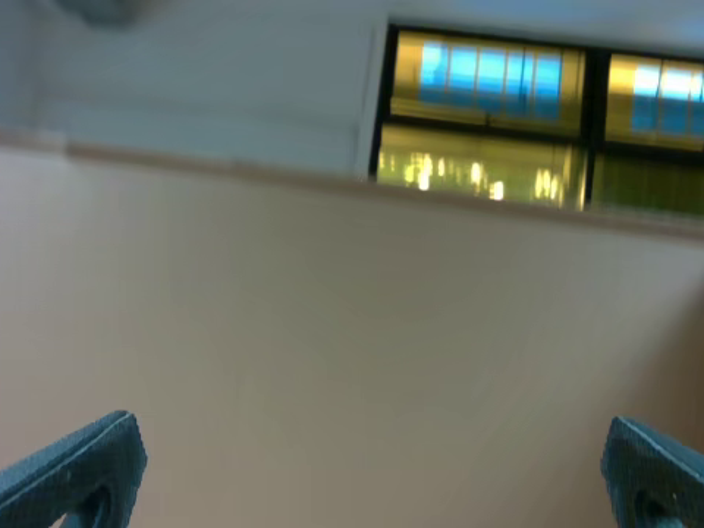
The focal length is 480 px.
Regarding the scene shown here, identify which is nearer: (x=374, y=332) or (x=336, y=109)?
(x=374, y=332)

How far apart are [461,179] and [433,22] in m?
0.87

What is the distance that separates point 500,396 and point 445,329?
13.3 centimetres

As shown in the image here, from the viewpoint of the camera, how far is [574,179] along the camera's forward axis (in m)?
2.55

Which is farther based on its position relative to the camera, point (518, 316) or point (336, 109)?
point (336, 109)

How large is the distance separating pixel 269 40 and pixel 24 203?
7.039ft

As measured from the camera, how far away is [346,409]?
728mm

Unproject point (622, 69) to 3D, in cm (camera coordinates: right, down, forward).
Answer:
(150.1, -107.8, 255.0)

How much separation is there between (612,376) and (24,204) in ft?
3.13

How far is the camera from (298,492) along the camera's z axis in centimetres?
73.0

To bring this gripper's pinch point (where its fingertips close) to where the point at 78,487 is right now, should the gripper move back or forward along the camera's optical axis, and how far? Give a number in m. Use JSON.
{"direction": "back", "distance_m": 0.018}

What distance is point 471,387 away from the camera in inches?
28.28

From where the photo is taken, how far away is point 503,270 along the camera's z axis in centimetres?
71.9

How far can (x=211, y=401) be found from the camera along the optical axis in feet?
2.43

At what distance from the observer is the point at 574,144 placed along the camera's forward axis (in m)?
2.55

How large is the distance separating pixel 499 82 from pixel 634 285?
7.114 feet

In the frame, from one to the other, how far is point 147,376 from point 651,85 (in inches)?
114.69

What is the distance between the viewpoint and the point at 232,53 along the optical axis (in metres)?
2.60

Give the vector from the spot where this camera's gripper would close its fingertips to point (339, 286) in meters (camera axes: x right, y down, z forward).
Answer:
(-0.022, 0.000, 0.638)

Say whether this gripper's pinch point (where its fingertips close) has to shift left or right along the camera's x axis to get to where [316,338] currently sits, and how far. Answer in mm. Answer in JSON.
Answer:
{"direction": "left", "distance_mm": 58}

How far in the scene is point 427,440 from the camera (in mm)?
721

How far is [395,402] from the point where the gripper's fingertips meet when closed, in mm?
657

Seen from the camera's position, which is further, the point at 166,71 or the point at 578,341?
the point at 166,71

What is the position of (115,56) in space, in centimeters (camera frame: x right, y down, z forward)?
(-128.5, -113.0, 262.1)

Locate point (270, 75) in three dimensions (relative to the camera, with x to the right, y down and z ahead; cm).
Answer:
(-43.8, -102.3, 259.2)
